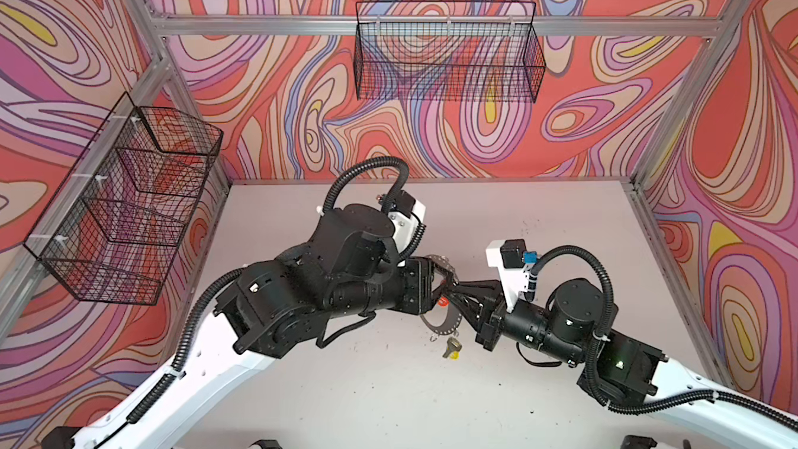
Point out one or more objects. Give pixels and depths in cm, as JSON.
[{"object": "aluminium frame extrusion", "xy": [164, 17], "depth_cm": 89.4}]
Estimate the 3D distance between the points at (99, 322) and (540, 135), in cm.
108.0
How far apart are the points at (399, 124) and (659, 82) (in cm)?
65.1
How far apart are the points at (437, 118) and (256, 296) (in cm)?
84.4
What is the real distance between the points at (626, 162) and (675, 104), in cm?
21.4
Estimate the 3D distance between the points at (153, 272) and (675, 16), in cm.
115.9
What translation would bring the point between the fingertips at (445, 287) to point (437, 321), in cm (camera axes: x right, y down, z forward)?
-1.0, 5.7, 2.5
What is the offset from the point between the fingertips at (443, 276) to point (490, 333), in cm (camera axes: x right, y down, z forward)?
6.0, 7.0, -3.6
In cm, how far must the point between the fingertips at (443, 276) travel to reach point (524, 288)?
11.1
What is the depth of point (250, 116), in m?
1.119
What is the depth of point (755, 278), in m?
0.858
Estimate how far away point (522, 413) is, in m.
0.837
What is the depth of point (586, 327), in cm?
49.9
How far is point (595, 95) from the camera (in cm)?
107.8
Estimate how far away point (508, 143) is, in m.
1.198
